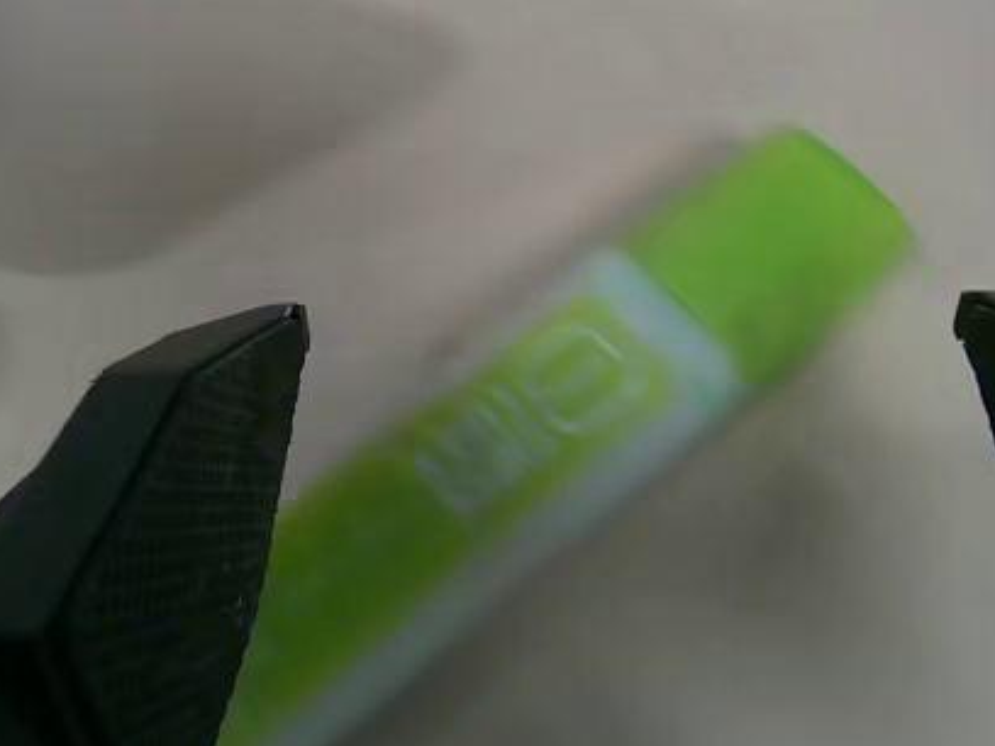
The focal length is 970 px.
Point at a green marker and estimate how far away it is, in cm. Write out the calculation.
Pixel: (676, 320)
Edges: (434, 395), (560, 546)
Size in the image = √((560 − 434)² + (546 − 395)²) = 197 px
True size ≈ 2.6 cm
Distance from the camera = focal length × true size ÷ size in the image = 970 × 2.6 ÷ 197 = 12.8 cm
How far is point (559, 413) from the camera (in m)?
0.125
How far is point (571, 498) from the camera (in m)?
0.121
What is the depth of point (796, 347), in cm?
13.9
